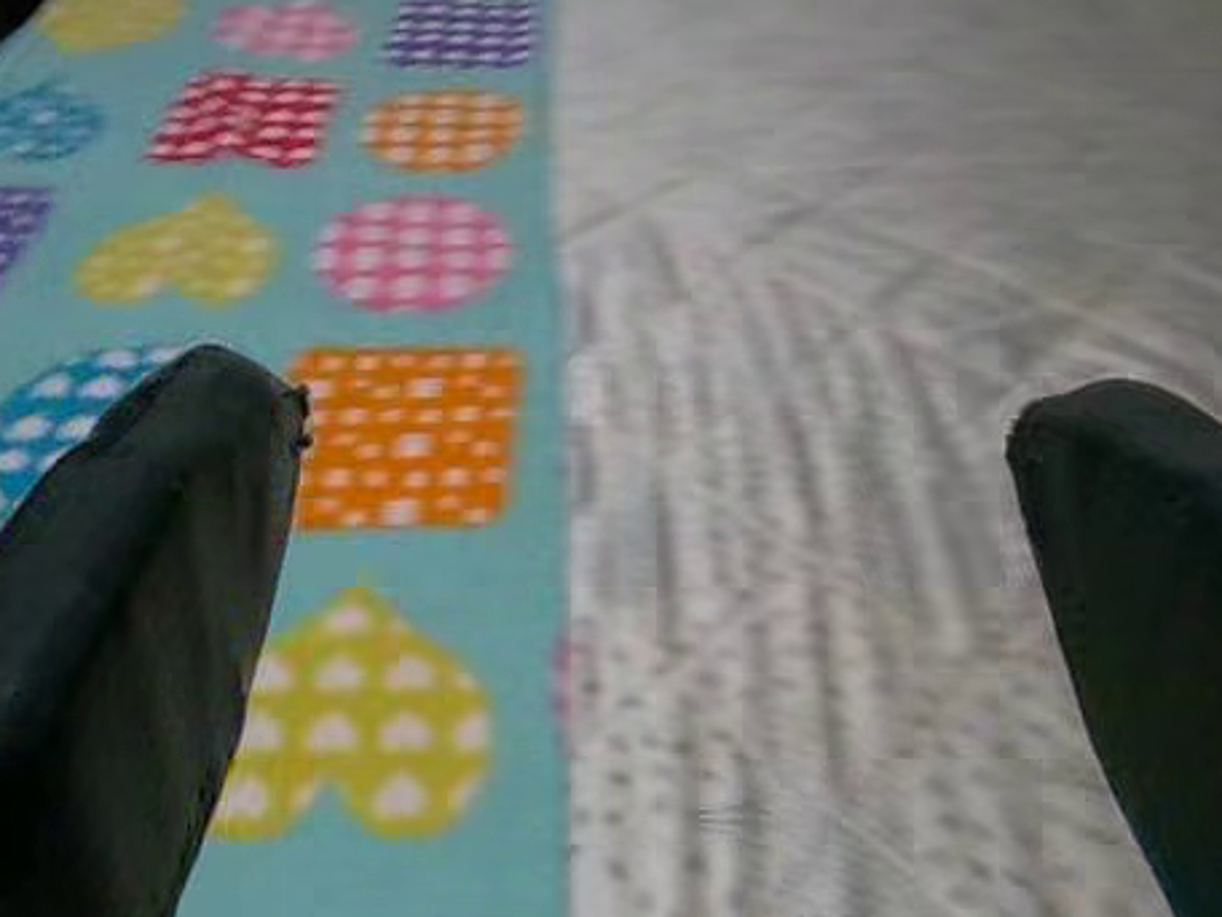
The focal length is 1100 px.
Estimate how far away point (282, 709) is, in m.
0.469
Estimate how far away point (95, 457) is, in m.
0.075
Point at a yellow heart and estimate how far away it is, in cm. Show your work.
Location: (210, 250)
Edges: (88, 299), (266, 231)
Span in the image = √((266 - 88)² + (299 - 231)²) = 191 px
Actual span ≈ 12.1 cm
Depth = focal length × actual span / span in the image = 1100 × 12.1 / 191 = 69.7 cm
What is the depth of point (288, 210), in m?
0.765
